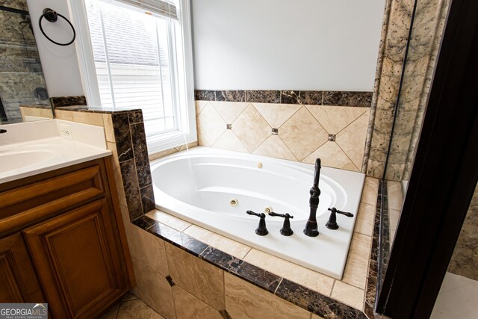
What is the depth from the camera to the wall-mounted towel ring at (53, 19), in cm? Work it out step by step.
Opposite edges: (39, 18), (75, 39)
True span across the view ~ 24.3 cm
Span in pixels = sqrt((75 - 39)**2 + (39 - 18)**2) = 42 px
Focal length ~ 230 px
Distance from the camera = focal length * true span / span in pixels = 230 * 24.3 / 42 = 133.1 cm
